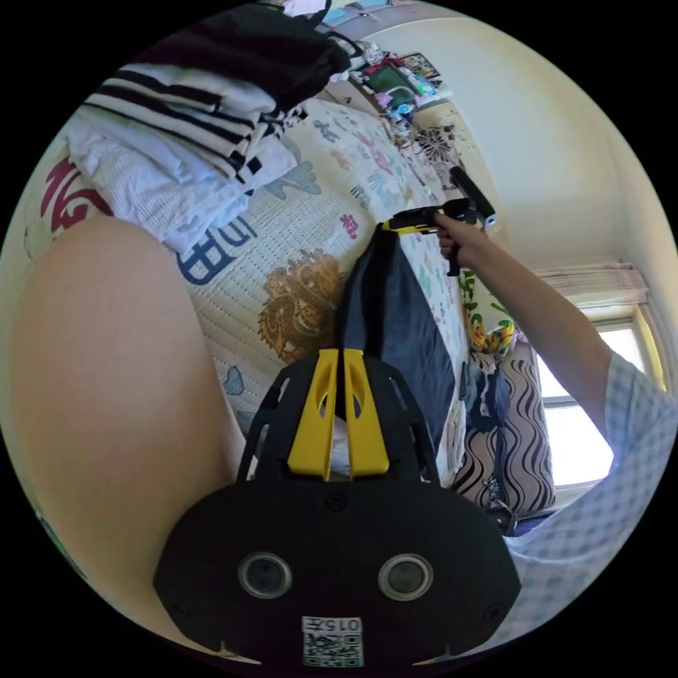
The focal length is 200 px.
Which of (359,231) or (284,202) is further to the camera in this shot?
(359,231)

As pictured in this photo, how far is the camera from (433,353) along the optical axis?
0.541 m

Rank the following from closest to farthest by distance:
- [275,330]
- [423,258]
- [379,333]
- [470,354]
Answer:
[275,330], [379,333], [423,258], [470,354]

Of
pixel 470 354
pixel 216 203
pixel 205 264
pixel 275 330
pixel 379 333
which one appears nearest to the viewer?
pixel 216 203

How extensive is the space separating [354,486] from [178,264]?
7.91 inches

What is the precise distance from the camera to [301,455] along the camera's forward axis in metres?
0.063

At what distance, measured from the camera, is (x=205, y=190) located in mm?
109

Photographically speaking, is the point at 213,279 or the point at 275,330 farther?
the point at 275,330

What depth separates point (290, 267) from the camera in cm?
22.6

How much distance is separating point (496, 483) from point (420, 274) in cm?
125.6

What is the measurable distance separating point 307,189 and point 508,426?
151.9 cm

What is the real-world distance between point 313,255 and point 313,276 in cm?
3.2

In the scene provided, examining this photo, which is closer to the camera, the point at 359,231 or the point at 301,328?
the point at 301,328

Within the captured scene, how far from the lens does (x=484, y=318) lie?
1.174m

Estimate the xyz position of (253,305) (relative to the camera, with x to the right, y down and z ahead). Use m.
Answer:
(-0.090, -0.041, 0.189)

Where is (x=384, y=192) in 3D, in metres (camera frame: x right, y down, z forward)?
(0.128, -0.456, 0.480)

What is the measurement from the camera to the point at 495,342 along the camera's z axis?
1.298 meters

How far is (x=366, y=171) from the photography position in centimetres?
41.5

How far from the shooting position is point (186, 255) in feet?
0.452

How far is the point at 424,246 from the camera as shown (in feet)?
2.248

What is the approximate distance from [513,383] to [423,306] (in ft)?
3.959

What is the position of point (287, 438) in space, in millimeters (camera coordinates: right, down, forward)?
(-21, 35, 68)

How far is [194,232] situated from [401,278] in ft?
1.285
